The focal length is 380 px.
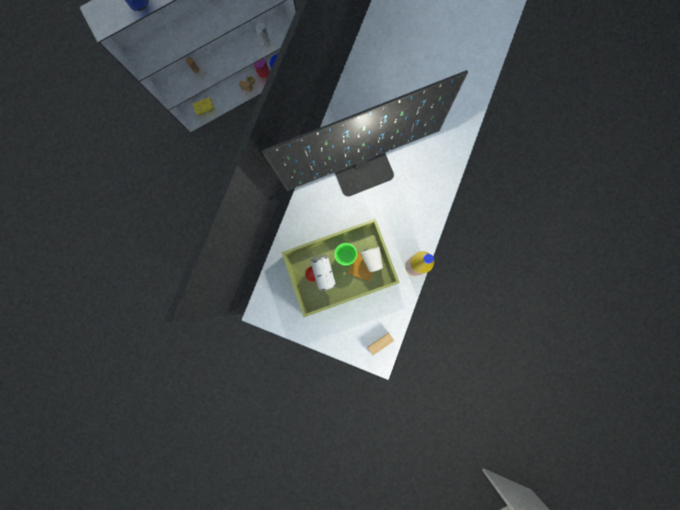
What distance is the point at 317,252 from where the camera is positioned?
1521 mm

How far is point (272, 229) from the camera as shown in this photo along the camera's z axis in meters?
1.725

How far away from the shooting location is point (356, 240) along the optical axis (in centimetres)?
151.9

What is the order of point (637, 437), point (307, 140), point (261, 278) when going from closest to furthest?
1. point (307, 140)
2. point (261, 278)
3. point (637, 437)

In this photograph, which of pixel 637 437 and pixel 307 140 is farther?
pixel 637 437

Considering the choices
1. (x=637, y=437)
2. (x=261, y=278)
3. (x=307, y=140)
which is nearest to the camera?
(x=307, y=140)

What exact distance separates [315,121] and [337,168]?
46.6 centimetres

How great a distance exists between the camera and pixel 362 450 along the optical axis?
2.182 meters

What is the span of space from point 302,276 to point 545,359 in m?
1.572

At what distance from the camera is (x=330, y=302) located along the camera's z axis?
149.6cm

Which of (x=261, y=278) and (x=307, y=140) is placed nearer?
(x=307, y=140)

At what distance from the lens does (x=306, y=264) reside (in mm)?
1517

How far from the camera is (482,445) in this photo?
2155mm

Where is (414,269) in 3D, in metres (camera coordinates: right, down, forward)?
(0.255, 0.048, 1.314)

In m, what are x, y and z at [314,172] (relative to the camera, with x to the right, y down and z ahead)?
(-0.093, -0.293, 1.370)

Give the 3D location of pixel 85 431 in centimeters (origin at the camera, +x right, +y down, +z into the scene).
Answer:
(-150.3, 104.1, 226.6)

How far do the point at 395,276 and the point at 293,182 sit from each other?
508 millimetres

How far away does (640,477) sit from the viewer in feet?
6.889

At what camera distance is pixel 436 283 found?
2270 millimetres

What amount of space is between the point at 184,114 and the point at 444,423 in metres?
2.461

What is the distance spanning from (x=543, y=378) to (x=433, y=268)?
87.1 centimetres

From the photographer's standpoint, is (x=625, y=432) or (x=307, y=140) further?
(x=625, y=432)

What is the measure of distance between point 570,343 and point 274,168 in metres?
1.980
